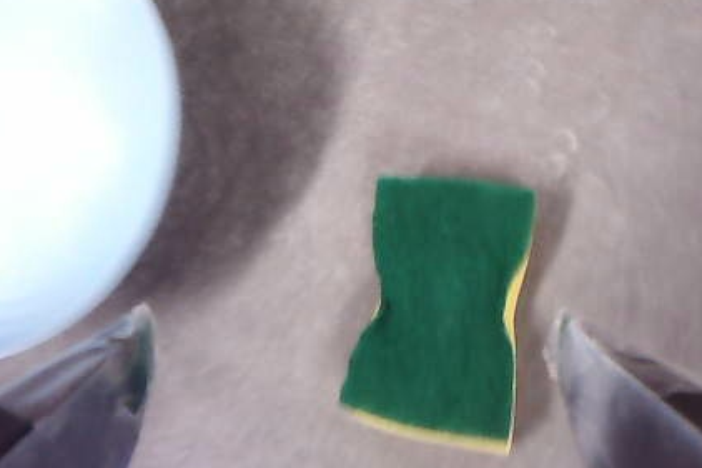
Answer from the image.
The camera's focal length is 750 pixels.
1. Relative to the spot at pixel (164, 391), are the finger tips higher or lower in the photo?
higher
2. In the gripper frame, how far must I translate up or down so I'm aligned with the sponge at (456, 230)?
53 millimetres down
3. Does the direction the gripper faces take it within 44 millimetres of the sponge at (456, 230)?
no
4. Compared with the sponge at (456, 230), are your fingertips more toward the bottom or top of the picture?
bottom
